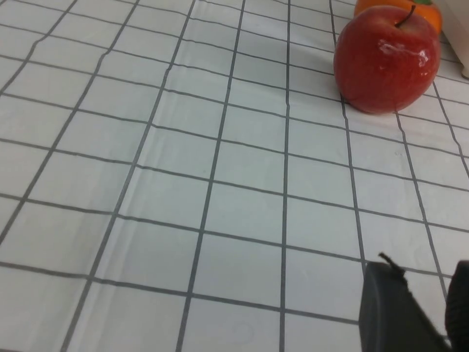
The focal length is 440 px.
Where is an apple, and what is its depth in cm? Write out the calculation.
Position in the image: (386, 58)
Endpoints: (335, 48), (436, 73)
Span in the image = √((436 - 335)² + (73 - 48)²) = 104 px
Physical span ≈ 7.8 cm
Depth = focal length × physical span / span in the image = 440 × 7.8 / 104 = 33.0 cm
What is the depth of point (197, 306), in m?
0.215
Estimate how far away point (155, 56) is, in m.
0.354
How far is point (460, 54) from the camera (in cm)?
44.4
